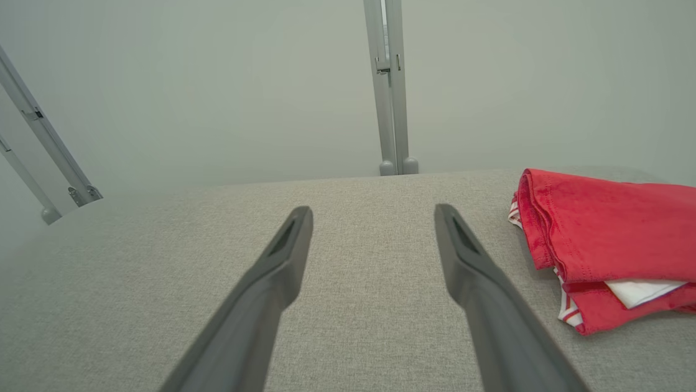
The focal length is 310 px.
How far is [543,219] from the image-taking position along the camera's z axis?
276 millimetres

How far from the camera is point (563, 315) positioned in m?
0.247

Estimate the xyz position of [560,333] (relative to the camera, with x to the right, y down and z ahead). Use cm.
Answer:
(17.5, 11.4, 24.2)

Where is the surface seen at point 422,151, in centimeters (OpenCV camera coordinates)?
(16.3, -9.7, 66.3)

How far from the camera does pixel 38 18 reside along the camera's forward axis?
25.66 inches

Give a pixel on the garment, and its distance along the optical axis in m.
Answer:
(636,246), 0.241 m

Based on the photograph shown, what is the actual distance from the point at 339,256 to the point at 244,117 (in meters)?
0.477

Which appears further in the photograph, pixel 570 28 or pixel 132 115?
pixel 132 115

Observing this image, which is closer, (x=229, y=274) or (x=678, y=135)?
(x=229, y=274)

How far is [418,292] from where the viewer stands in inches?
11.60

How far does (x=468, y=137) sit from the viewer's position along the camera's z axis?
0.628 meters

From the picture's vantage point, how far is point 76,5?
624 mm

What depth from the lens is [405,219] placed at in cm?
38.9

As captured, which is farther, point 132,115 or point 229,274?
point 132,115

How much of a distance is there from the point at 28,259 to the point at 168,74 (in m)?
0.431

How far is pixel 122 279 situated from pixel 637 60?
87.8cm

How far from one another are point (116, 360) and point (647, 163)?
0.926 m

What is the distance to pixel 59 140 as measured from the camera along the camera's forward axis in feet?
2.778
